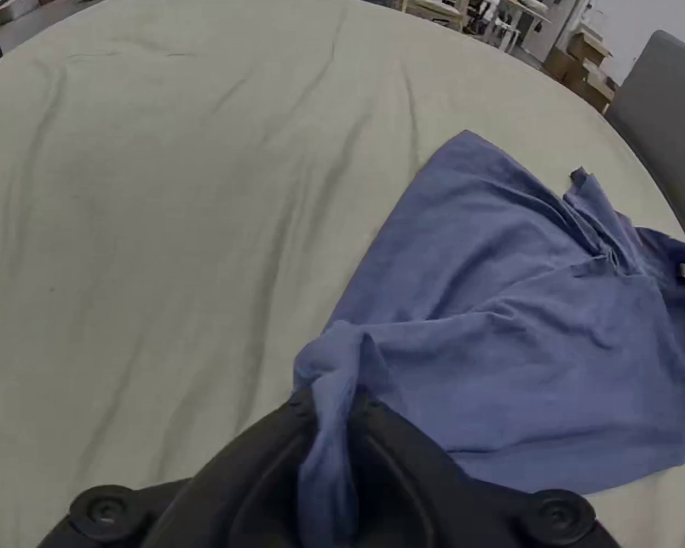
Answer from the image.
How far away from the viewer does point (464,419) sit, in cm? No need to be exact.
About 16 cm
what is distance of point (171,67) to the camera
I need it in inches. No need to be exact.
About 13 in
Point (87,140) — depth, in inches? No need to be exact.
About 9 in
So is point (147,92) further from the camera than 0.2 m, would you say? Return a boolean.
True
